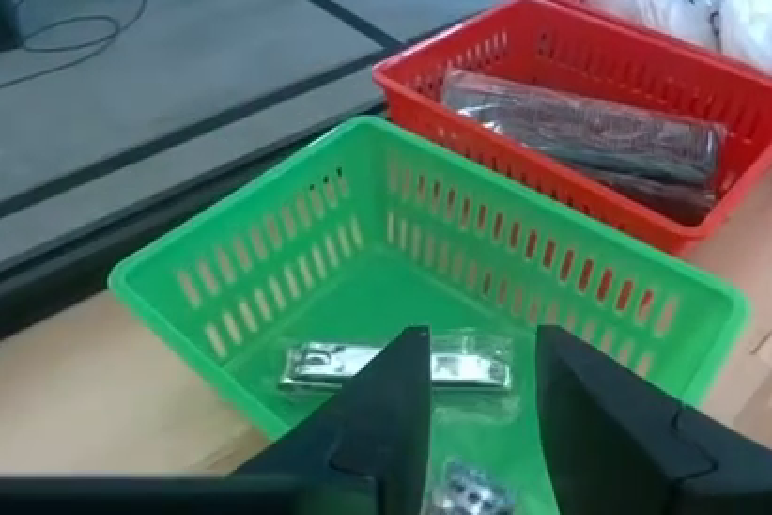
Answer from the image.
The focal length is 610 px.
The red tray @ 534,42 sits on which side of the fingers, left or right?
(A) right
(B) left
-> A
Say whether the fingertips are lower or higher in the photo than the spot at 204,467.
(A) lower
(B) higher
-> B
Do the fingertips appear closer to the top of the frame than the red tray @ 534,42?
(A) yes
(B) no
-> B
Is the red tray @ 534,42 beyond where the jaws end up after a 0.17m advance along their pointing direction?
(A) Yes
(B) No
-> A
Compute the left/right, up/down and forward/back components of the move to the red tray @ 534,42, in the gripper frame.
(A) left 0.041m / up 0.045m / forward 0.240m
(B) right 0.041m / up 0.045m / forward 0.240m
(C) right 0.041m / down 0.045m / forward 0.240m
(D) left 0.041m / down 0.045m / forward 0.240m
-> B
